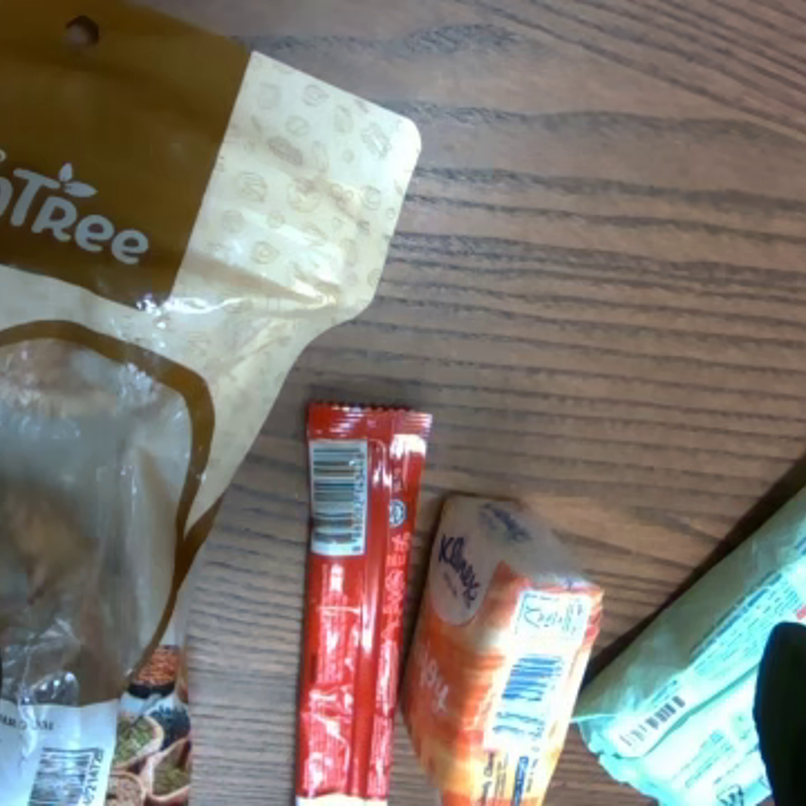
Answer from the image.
Prompt: Please estimate how far the red stick pack lies ahead of the gripper tips along its pointing axis.
(1) 22.0 cm
(2) 10.1 cm
Response: (2)

Prompt: Forward gap along the approach axis between gripper tips and the orange packet at column 509, row 623?
(1) 4.0 cm
(2) 6.0 cm
(3) 2.7 cm
Response: (2)

Prompt: My fingers vs the orange packet at column 509, row 623: how far apart, left to right?
(1) left by 3.4 cm
(2) right by 3.4 cm
Response: (2)

